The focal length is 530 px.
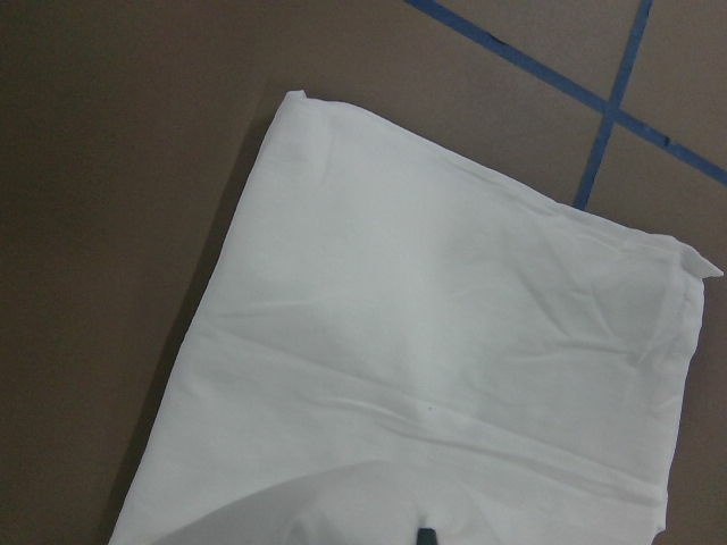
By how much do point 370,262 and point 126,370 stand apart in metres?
0.145

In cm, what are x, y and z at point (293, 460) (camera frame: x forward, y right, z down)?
(29.4, -3.9, 10.3)

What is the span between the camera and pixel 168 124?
288mm

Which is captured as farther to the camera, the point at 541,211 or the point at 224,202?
the point at 541,211

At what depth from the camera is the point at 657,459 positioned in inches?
14.45

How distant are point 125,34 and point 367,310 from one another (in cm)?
20.0

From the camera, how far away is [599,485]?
35.4cm

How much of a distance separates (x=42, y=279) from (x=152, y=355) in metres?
0.067

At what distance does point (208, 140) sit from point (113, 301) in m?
0.101

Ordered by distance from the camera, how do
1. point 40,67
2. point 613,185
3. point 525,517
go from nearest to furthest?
point 40,67 → point 525,517 → point 613,185

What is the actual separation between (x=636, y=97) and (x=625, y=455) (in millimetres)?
248

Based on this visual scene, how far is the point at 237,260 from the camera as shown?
284 mm

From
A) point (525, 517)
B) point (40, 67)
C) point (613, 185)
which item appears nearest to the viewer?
point (40, 67)

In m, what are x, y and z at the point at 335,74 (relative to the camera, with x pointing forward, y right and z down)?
(0.311, -0.017, -0.119)

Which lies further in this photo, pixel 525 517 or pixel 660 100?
pixel 660 100

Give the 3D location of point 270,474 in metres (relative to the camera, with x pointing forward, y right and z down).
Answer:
(0.290, -0.051, 0.109)

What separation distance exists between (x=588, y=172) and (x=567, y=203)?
2.8 cm

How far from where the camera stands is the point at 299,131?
0.295 m

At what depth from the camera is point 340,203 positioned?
307mm

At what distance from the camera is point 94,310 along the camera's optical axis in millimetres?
276

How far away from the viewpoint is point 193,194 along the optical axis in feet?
0.952

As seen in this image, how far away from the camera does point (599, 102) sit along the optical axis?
0.360 metres

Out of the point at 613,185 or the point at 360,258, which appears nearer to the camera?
the point at 360,258
